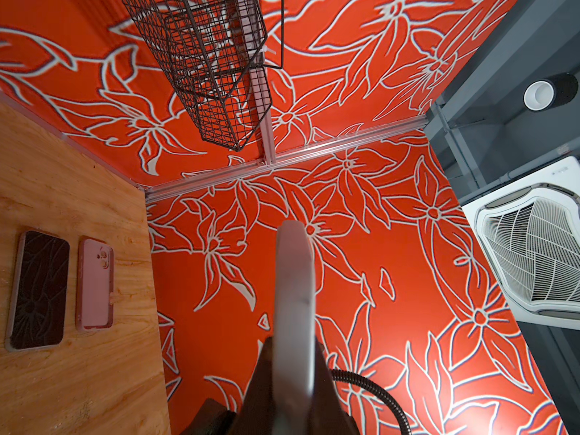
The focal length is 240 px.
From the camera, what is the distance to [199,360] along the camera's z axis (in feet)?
2.23

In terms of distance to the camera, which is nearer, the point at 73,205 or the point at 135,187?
the point at 73,205

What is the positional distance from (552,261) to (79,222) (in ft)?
7.95

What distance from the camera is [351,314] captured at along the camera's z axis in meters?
0.70

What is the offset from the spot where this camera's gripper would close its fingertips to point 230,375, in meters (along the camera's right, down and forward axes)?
(-0.159, 0.350, 0.574)

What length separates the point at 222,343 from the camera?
2.257 ft

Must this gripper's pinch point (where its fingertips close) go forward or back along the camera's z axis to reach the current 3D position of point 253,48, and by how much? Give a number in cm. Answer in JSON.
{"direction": "forward", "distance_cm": 29.6}

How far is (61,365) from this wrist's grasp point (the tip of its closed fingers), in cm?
44.0

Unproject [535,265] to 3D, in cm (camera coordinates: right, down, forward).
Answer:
(170.8, 31.1, 173.7)

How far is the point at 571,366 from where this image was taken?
81.77 inches

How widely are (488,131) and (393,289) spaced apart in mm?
2748

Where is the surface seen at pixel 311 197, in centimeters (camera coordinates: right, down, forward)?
(6.9, -6.1, 78.8)

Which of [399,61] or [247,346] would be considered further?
[247,346]

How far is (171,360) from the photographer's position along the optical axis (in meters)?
0.68

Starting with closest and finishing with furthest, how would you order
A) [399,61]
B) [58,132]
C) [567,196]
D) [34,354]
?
[34,354]
[58,132]
[399,61]
[567,196]

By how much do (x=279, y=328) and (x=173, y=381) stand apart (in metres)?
0.78

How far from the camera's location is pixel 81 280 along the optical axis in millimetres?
409

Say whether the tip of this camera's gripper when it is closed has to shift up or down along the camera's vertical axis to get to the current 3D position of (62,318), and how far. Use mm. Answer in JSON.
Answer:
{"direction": "down", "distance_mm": 91}

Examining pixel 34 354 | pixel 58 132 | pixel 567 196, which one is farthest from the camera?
pixel 567 196

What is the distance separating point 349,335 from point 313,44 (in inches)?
26.33

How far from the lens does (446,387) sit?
26.03 inches

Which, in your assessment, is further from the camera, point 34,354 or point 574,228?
point 574,228

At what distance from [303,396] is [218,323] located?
71.3 centimetres

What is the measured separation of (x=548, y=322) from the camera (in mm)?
1755

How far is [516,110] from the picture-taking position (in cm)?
242.0

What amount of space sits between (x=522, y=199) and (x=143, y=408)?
231.4 cm

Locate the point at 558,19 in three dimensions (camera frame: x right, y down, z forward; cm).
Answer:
(184.8, -127.8, 166.2)
